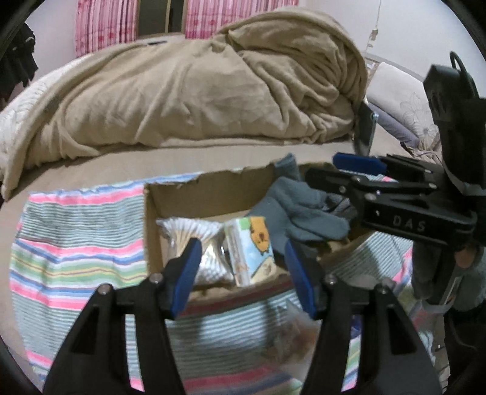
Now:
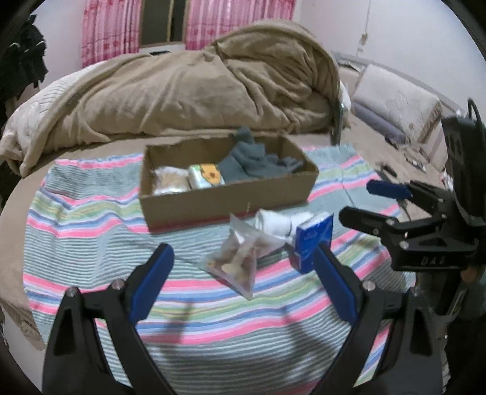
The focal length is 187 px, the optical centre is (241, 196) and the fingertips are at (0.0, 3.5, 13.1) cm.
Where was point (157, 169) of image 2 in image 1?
[166, 220]
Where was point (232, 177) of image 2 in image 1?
[279, 233]
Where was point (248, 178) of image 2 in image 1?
[300, 236]
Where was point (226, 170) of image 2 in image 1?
[270, 222]
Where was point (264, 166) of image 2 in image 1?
[318, 216]
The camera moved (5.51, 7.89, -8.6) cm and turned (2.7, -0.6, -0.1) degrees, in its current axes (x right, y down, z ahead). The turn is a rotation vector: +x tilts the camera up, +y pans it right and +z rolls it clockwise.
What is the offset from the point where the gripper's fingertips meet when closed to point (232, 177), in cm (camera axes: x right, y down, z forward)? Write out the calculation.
In image 1: (279, 233)
Lens distortion: small
With the camera's turn undone = (279, 233) rotated by (-2.7, 0.6, 0.1) degrees = (281, 242)
Disparity in y = 242 - 177 = 65 px
Pixels from centre = 242 - 196 = 46 px
Depth = (focal length · move down - pixels from centre · move ahead) / disparity = (187 · 7.89 - 46 · (-8.6)) / 65 = (1475.43 - (-395.6)) / 65 = 1871.03 / 65 = 28.8 cm
Right of the camera = (x - centre x) · depth / focal length = (232 - 241) · 28.8 / 187 = -1.4 cm
Down from the camera = (y - centre y) · depth / focal length = (177 - 196) · 28.8 / 187 = -2.9 cm
Offset = (right, down, depth) - fingertips = (-1.4, -2.9, 28.8) - (0.0, 3.5, 13.1) = (-1.4, -6.4, 15.7) cm
Between the fingers? no
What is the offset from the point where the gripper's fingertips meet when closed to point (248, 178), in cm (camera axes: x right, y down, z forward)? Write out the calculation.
In image 1: (300, 236)
Lens distortion: small
With the camera's turn undone = (300, 236) rotated by (-2.7, 0.6, 0.1) degrees = (303, 246)
Disparity in y = 246 - 178 = 68 px
Pixels from centre = 246 - 196 = 50 px
Depth = (focal length · move down - pixels from centre · move ahead) / disparity = (187 · 7.89 - 50 · (-8.6)) / 68 = (1475.43 - (-430)) / 68 = 1905.43 / 68 = 28.0 cm
Right of the camera ≈ 0.9 cm
Down from the camera ≈ -2.8 cm
Offset = (right, down, depth) - fingertips = (0.9, -2.8, 28.0) - (0.0, 3.5, 13.1) = (0.9, -6.3, 14.9) cm
Between the fingers? no
